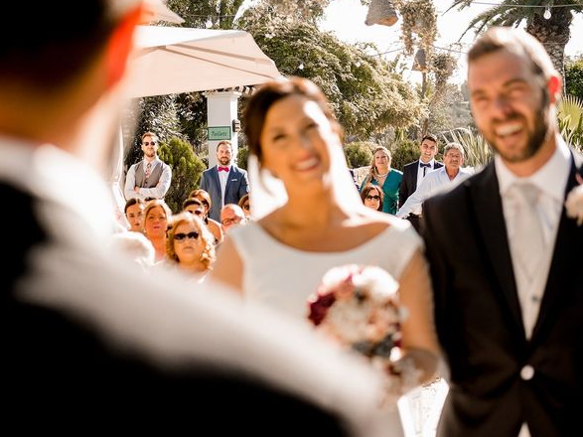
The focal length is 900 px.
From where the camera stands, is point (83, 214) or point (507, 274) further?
point (507, 274)

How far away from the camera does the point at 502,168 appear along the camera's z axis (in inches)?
140

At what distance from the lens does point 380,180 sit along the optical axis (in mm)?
12776

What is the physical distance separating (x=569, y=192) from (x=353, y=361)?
2732 millimetres

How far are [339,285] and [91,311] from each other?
2.45 metres

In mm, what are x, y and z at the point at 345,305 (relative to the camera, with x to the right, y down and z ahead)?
(183, 296, 3053)

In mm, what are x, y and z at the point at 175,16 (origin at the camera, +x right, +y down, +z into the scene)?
(-1063, -1850, 8193)

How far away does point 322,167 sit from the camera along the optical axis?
3665 millimetres

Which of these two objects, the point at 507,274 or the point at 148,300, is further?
the point at 507,274

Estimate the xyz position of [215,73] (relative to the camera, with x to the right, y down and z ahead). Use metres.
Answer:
(-0.78, -1.47, 9.12)

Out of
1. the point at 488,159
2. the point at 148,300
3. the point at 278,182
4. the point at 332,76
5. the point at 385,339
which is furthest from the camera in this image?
the point at 332,76

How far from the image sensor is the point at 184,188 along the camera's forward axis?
78.7 feet

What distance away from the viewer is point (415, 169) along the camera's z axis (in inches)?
492

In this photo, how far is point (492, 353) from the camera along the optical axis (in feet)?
11.2

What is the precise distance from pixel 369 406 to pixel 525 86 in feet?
9.33

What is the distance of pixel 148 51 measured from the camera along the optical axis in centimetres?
813

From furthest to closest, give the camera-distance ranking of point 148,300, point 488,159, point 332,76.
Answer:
point 332,76 → point 488,159 → point 148,300

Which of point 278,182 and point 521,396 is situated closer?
point 521,396

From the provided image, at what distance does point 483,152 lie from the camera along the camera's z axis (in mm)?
18344

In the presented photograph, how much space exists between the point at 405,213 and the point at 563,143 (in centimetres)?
772

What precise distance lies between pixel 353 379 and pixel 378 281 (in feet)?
7.61

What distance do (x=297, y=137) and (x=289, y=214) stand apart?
34 cm

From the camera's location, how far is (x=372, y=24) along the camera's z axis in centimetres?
1730
